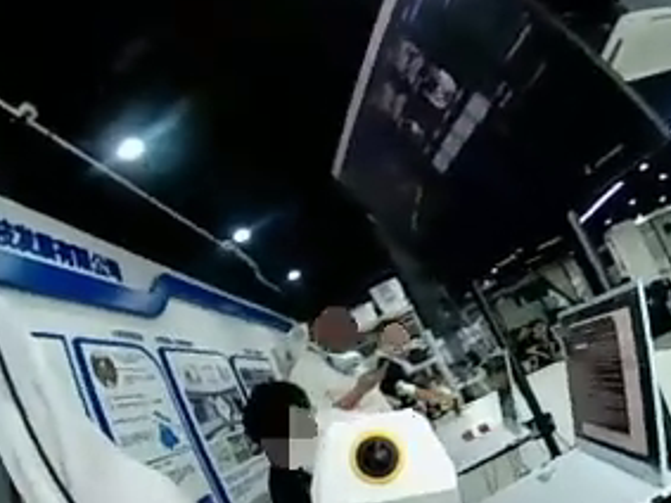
How far apart are pixel x=432, y=269 and the monitor seen at x=608, y=380 in real space, point to point (m)? 0.41 metres.
I need to know which of the monitor seen at x=608, y=380 and pixel x=221, y=395 is farther from the camera. Pixel x=221, y=395.
I want the one farther from the camera, pixel x=432, y=269 or pixel x=297, y=259. Pixel x=297, y=259.
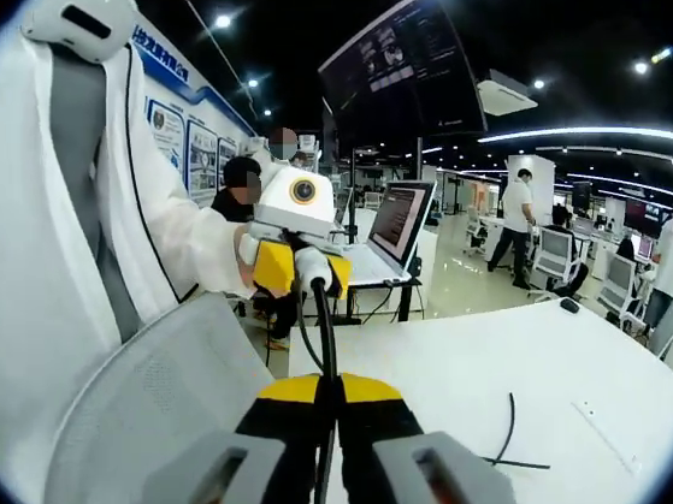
How far apart are pixel x=525, y=267 and pixel x=170, y=407 in real space, point to point (m)? 4.10 metres.
I need to know which of pixel x=170, y=407 and pixel x=290, y=387 is farther from the camera. Pixel x=170, y=407.
I want the one farther from the camera, pixel x=525, y=267 or pixel x=452, y=361. Pixel x=525, y=267.
